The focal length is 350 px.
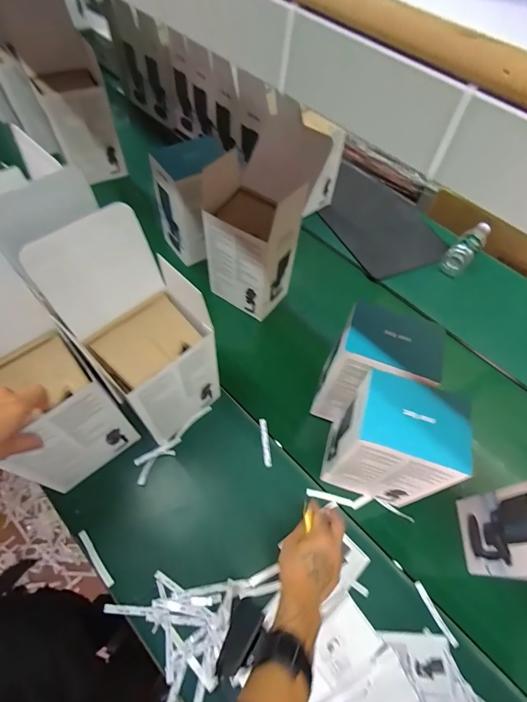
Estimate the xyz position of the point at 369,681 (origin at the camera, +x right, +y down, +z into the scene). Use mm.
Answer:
(145, 452, 464)

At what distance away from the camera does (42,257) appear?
0.417m

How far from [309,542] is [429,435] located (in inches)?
8.44

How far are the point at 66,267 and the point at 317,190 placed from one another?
77.3 centimetres

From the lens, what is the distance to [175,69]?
1.076m

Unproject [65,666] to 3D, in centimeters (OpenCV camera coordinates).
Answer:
(-23.7, 38.0, 41.8)

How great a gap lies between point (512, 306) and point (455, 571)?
0.793m

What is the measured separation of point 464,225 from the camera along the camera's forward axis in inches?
46.99

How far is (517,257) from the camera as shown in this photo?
3.322ft

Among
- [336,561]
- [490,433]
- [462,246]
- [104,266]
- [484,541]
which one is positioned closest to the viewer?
[336,561]

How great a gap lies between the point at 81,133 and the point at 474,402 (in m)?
1.352

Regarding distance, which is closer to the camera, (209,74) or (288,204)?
(288,204)

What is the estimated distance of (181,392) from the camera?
1.847 feet

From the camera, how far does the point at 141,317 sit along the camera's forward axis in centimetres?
52.1

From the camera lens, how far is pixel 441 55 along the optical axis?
5.95 inches

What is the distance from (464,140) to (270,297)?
632mm

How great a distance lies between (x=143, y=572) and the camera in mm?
546

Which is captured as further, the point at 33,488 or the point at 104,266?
the point at 33,488

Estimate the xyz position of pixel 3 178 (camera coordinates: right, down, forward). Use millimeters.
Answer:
(-400, -264, 553)

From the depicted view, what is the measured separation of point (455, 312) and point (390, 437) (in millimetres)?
836

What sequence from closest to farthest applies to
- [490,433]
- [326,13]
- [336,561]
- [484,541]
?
[326,13]
[336,561]
[484,541]
[490,433]

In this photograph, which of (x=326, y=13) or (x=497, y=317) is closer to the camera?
(x=326, y=13)

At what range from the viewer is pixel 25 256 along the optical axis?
393 mm
